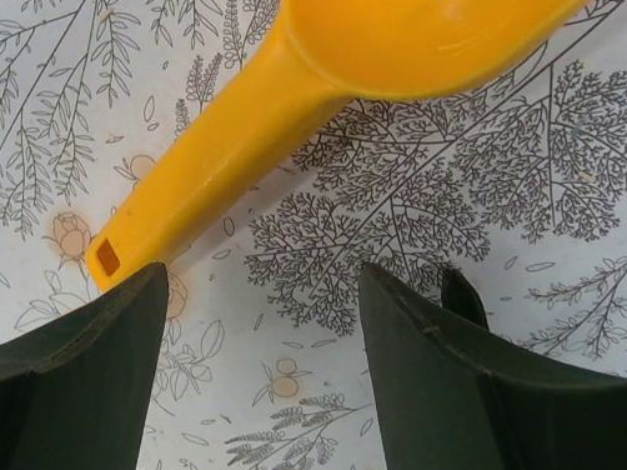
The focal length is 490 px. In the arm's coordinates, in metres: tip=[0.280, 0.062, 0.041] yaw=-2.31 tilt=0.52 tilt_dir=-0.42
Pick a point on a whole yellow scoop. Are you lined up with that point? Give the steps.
Whole yellow scoop: pixel (410, 1)
Where the gripper would land: (280, 233)
Gap right in the picture: about 0.035 m
Gap up in the picture: about 0.077 m
Picture right, in the arm's axes = (cos(yaw), sin(yaw)) = (cos(-2.31), sin(-2.31)) = (-0.674, -0.739)
Picture up, in the arm's axes = (-sin(yaw), cos(yaw)) = (0.739, -0.674)
Move = gap right * picture right + gap up * picture up = 0.035 * (-0.674, -0.739) + 0.077 * (0.739, -0.674) = (0.033, -0.078) m
Goal = tip + move = (0.280, 0.062) + (0.033, -0.078) = (0.313, -0.016) m
Distance to move = sqrt(0.033^2 + (-0.078)^2) = 0.085 m
Lined up (within 0.02 m)? 0.085 >= 0.02, so no
